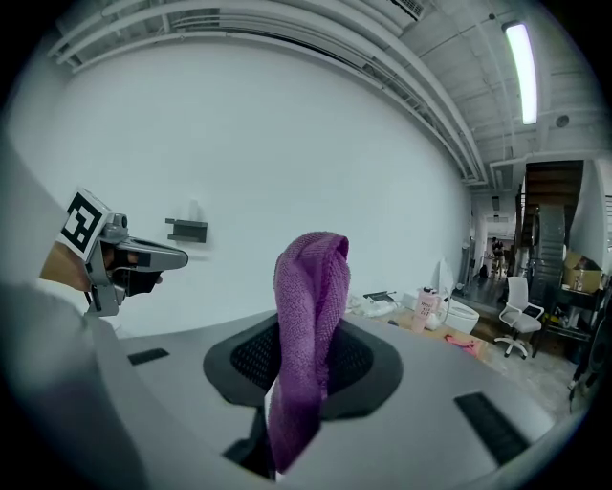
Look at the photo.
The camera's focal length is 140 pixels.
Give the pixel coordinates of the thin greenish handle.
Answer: I can't see the thin greenish handle here.
Given the purple cloth at pixel 310,317 and the point at 229,236, return the one farther from the camera.
Answer: The point at 229,236
